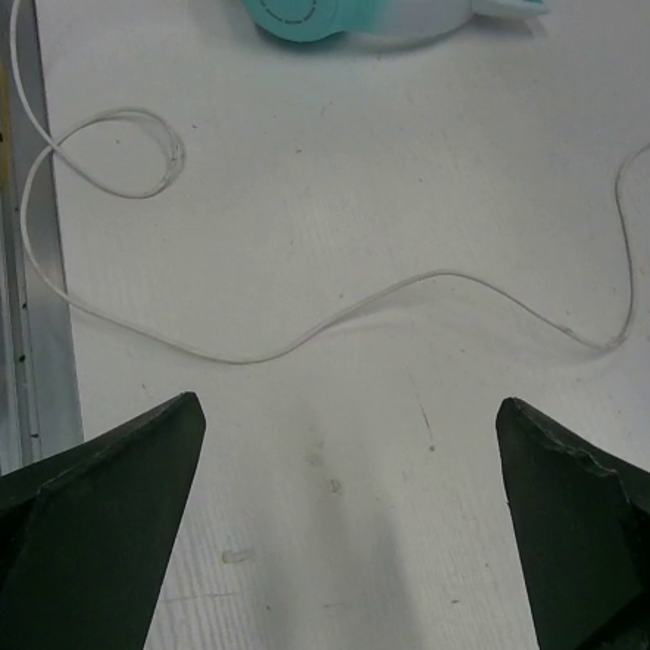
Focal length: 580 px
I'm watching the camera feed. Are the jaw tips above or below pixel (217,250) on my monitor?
Below.
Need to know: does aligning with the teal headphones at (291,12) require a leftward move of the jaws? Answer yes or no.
yes
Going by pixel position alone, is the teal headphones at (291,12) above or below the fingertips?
Above.
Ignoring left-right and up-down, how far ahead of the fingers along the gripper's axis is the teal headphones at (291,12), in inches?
Approx. 10.9 inches.
